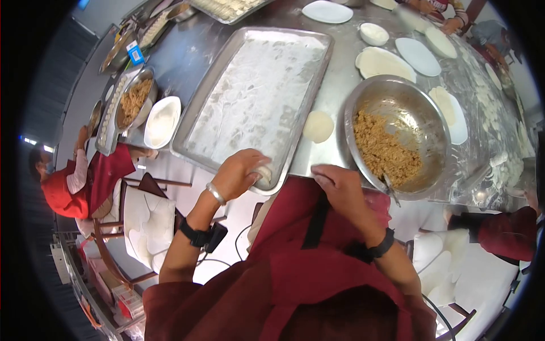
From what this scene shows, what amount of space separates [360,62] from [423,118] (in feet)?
0.782

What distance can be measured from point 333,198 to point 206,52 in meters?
0.655

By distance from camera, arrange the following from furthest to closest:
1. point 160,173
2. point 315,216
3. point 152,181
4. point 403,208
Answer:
point 160,173 → point 403,208 → point 152,181 → point 315,216

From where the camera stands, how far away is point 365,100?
1.185 feet

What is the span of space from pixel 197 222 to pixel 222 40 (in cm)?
64.4

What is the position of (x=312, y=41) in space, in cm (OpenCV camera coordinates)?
(8.7, -39.9, 43.1)

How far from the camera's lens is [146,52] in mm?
595

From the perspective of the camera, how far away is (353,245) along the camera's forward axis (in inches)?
12.62

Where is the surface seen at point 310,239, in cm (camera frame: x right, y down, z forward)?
(5.3, 14.1, 33.6)

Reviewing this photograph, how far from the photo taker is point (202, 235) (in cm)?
28.8

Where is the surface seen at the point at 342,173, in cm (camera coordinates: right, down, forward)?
(9.9, 0.4, 29.2)

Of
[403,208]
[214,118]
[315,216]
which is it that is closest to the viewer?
[315,216]

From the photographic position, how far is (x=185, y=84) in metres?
0.495

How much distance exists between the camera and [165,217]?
59.1 cm

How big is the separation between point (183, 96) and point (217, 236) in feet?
1.545

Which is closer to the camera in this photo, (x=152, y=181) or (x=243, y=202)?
(x=152, y=181)

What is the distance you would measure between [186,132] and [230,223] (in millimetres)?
754

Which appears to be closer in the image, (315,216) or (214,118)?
(315,216)

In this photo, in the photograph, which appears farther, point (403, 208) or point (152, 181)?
point (403, 208)

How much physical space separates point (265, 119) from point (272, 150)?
8.5 cm

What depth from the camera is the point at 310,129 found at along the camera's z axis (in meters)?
0.408

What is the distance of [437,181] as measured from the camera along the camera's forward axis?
27.6cm

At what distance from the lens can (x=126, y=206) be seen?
1.959ft
